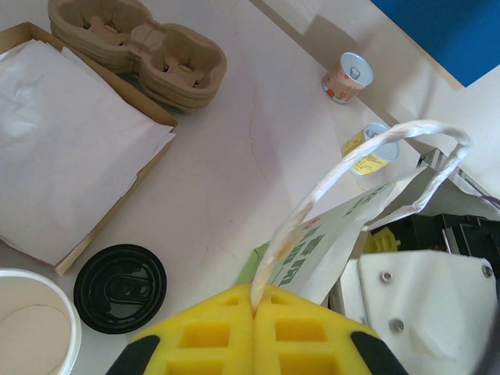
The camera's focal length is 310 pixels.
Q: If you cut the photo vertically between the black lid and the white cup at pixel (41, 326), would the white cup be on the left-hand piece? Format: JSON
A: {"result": "yes"}
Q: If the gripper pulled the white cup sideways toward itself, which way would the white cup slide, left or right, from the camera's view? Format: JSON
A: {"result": "right"}
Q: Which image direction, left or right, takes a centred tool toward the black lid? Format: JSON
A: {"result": "left"}
